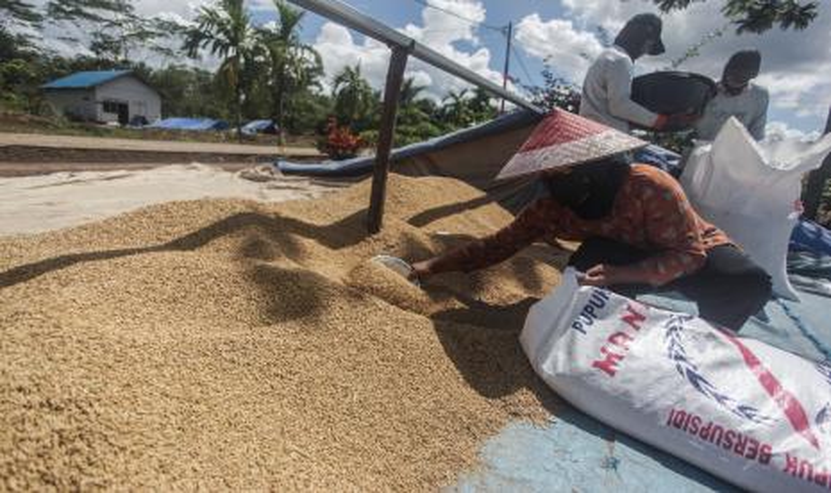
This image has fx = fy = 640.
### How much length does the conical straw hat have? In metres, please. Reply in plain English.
That's around 0.42 m.

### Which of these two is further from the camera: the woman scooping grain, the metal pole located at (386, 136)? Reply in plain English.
I think the metal pole.

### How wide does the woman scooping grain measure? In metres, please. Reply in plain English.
It's about 0.43 m across.

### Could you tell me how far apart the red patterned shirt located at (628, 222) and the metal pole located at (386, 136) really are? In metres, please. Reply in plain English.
~0.98 m

